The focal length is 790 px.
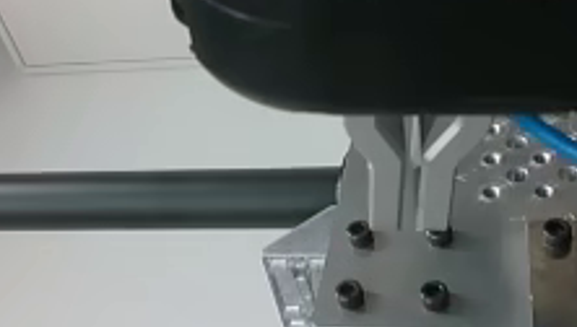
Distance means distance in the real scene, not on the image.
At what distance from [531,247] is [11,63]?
5.822 ft

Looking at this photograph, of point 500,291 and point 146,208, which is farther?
point 146,208

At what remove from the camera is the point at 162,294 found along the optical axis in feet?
4.169

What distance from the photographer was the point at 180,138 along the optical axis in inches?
60.23

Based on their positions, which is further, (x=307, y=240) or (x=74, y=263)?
(x=74, y=263)

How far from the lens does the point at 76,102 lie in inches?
66.71

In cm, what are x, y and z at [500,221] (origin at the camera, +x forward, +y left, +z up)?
(29.3, -8.0, -2.2)

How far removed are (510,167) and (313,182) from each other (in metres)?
0.100

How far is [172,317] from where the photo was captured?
1227mm

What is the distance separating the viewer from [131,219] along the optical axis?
400mm

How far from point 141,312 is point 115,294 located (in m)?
0.067

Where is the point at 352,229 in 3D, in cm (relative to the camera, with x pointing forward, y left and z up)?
(30.0, -2.4, -2.5)

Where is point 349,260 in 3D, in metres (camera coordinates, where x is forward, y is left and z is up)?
(0.293, -0.023, -0.036)

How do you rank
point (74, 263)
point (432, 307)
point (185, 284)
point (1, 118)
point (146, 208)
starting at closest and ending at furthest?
point (432, 307), point (146, 208), point (185, 284), point (74, 263), point (1, 118)

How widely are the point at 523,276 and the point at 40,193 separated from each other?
9.87 inches

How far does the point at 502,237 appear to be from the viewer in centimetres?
28.6

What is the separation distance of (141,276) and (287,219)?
974mm

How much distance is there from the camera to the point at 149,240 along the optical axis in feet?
4.503

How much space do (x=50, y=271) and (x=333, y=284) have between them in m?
1.162

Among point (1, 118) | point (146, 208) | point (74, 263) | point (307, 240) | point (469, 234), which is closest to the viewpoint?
point (469, 234)

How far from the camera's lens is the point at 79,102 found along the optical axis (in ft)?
5.554

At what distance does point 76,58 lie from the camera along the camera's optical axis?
69.59 inches

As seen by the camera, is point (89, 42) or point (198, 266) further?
point (89, 42)
